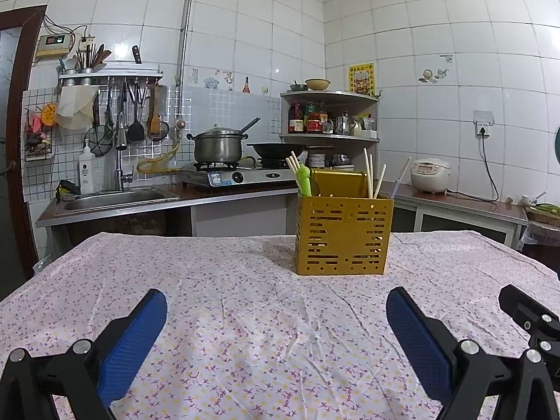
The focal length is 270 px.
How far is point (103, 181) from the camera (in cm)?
122.6
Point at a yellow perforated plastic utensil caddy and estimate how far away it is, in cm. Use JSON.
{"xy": [343, 236], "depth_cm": 41.7}
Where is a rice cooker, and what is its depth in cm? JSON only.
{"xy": [427, 173], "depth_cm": 132.1}
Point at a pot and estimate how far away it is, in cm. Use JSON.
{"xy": [218, 144], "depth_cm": 124.4}
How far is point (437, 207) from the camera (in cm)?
111.9
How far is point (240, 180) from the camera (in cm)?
121.7
